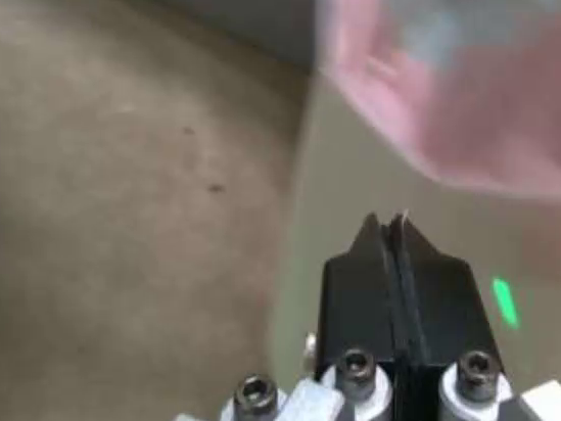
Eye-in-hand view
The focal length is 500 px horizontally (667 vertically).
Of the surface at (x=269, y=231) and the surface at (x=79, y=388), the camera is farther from the surface at (x=269, y=231).
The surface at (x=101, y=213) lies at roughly 55.3 centimeters from the camera.
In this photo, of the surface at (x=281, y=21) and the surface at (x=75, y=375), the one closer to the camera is the surface at (x=75, y=375).
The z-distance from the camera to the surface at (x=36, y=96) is 58.1 centimeters.
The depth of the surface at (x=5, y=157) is 53.8 centimeters.
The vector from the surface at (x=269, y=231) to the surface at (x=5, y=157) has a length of 28.5 centimeters.
